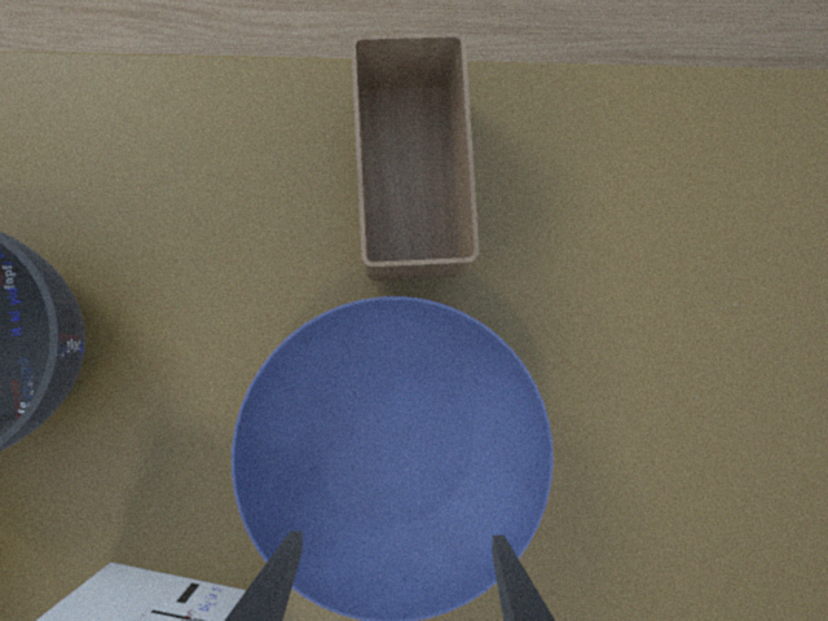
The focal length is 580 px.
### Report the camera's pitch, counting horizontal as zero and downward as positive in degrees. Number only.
85

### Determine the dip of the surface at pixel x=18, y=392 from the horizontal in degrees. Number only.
0

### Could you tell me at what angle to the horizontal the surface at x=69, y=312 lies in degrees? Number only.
82

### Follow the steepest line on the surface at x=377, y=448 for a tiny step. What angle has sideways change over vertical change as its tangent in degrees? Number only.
90

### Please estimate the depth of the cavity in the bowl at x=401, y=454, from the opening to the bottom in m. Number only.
0.046

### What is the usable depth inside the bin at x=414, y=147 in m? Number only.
0.060

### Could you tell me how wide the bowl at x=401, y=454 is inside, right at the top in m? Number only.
0.166

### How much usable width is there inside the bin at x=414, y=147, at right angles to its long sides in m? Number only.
0.057

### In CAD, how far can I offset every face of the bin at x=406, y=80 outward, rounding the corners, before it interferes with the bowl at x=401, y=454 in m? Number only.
0.015

